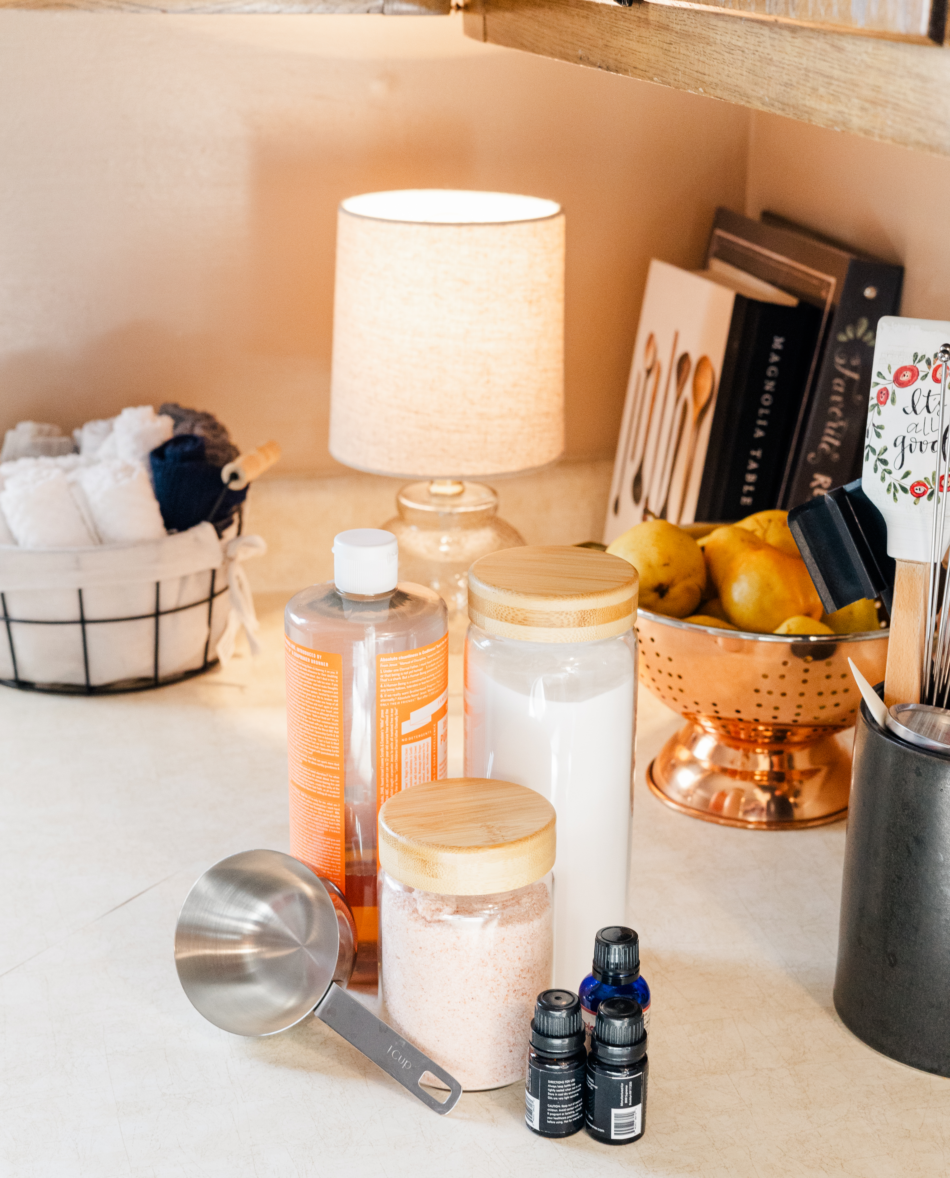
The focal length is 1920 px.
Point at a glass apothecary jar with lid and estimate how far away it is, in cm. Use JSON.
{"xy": [560, 716], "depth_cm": 86.3}
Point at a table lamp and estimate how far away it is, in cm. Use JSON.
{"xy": [446, 365], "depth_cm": 121.0}
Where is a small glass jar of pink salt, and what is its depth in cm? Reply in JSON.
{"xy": [467, 921], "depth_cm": 80.5}
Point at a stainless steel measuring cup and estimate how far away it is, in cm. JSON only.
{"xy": [284, 964], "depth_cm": 86.8}
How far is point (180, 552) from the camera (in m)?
1.195
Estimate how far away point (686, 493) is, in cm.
135.0
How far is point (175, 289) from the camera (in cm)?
134.4
